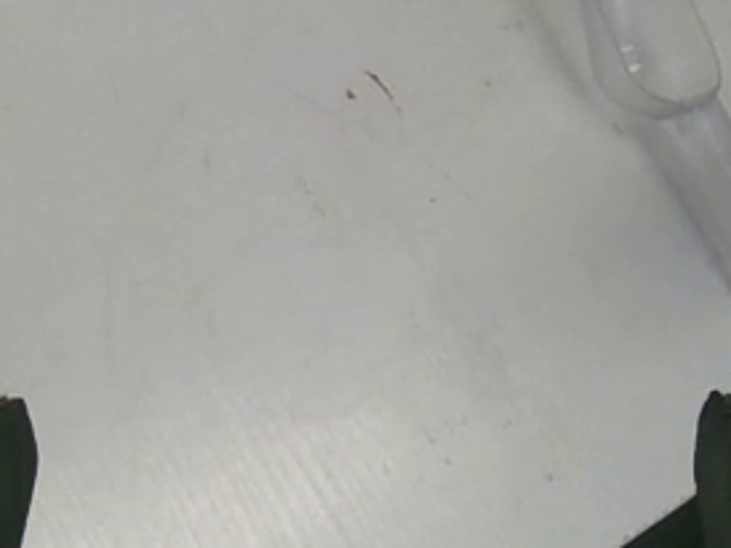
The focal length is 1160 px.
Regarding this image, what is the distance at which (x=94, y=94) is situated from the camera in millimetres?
480

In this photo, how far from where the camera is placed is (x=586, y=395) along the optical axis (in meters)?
0.521

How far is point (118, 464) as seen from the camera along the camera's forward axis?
1.429ft

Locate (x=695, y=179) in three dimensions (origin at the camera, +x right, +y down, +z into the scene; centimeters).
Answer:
(16.2, -4.6, 56.7)

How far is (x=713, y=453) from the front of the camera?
140 mm

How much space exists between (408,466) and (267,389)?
0.220 feet

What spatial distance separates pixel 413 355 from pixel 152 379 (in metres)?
0.113

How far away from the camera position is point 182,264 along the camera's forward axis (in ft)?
1.542

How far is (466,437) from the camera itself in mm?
493

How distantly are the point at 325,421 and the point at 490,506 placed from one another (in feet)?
0.262

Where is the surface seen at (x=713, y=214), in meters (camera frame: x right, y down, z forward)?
(0.171, -0.029, 0.566)

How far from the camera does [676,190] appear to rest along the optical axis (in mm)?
580

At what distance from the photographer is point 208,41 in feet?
1.666

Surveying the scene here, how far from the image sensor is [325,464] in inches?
18.32

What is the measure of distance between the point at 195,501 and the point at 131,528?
1.03 inches

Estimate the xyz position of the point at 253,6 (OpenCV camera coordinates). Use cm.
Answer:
(-5.1, -12.1, 52.3)
